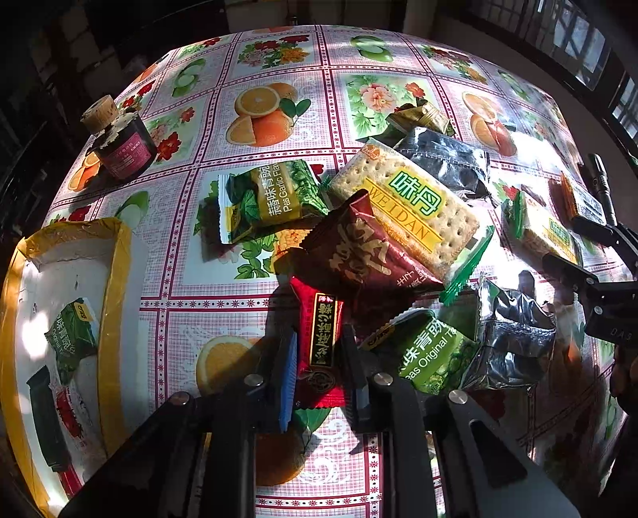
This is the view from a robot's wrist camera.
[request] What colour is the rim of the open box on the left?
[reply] Yellow
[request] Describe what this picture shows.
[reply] Black gripper jaws reach toward a pile of wrapped snacks on a table with a fruit-and-flower patterned cloth, with an open box and a small corked jar to the left.
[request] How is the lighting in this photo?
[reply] Bright light falls on the table and makes shiny glare on some wrappers, while the surroundings are dark.
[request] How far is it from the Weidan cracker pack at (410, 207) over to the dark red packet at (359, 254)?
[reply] Approximately 4.8 centimetres
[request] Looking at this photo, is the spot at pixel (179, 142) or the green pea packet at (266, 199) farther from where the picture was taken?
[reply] The spot at pixel (179, 142)
